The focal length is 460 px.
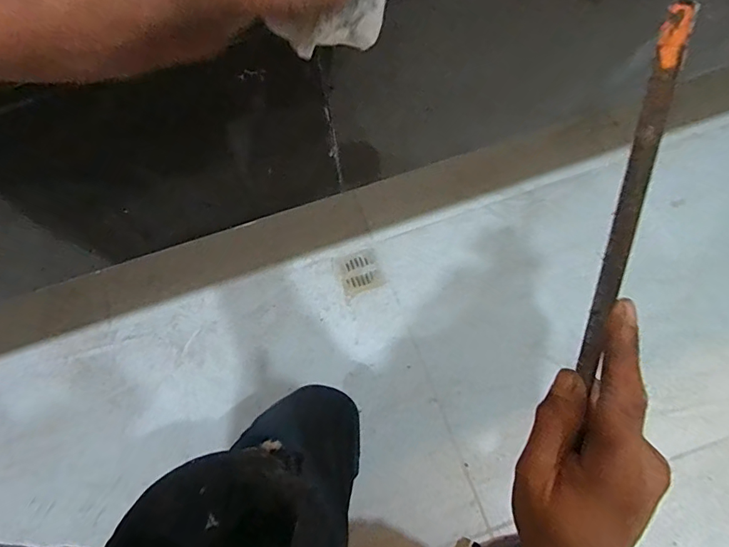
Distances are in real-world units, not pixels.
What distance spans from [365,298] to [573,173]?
1.880ft

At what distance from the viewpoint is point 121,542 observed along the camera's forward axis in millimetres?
453

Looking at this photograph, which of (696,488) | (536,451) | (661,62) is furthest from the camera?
(696,488)

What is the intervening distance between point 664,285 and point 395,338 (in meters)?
0.687

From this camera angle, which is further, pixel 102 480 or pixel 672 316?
pixel 672 316

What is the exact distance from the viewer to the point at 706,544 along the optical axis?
2.639ft

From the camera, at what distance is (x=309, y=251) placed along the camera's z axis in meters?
1.054

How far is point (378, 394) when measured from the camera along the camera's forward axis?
0.917 metres

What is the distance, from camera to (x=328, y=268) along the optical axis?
104.2cm

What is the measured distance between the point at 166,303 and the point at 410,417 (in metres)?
0.582

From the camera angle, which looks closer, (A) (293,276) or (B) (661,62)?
(B) (661,62)

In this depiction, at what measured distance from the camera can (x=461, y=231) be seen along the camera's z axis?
1059mm

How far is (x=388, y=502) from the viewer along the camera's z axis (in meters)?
0.842

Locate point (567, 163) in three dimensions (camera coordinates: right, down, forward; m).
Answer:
(0.478, -0.258, 1.093)

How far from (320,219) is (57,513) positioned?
76.5cm

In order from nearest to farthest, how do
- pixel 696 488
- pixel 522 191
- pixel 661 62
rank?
pixel 661 62
pixel 696 488
pixel 522 191

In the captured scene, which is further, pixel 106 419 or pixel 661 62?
pixel 106 419

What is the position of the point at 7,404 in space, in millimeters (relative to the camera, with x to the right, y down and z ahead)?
(-731, 269, 941)

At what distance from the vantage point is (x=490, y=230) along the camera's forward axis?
3.426 feet

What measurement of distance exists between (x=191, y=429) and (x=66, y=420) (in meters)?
0.259

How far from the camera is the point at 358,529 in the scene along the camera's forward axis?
825 millimetres

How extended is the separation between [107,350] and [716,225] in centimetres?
141.1

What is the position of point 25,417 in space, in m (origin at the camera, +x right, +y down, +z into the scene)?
(-0.684, 0.292, 0.930)
